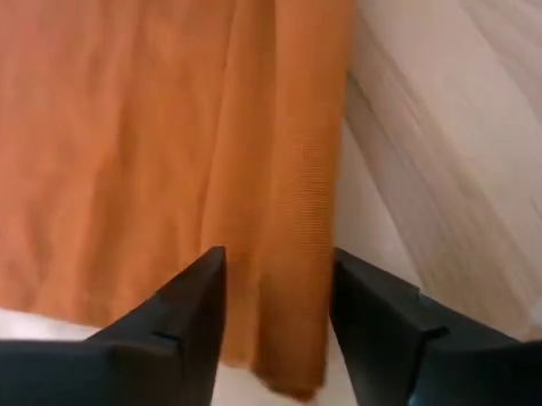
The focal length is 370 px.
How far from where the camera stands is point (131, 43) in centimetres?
16.2

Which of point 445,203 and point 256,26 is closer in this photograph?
point 445,203

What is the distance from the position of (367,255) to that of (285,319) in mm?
35

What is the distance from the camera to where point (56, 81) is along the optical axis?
0.173m

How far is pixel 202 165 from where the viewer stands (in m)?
0.142

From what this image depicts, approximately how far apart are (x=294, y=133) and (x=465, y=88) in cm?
5.5

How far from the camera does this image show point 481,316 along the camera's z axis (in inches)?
4.17

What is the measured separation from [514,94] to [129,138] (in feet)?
0.454

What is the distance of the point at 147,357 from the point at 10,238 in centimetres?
16.4

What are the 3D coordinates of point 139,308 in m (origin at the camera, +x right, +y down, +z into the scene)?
(-0.024, 0.020, 0.066)

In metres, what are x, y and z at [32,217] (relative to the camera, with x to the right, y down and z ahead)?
(-0.112, 0.007, 0.163)

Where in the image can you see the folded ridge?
(279, 225)

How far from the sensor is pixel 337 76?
0.385 ft

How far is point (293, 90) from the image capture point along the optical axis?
0.117 meters

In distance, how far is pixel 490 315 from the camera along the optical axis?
0.345 feet

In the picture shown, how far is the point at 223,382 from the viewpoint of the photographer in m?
0.128

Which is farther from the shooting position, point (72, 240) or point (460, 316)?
point (72, 240)

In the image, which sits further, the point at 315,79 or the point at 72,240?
the point at 72,240
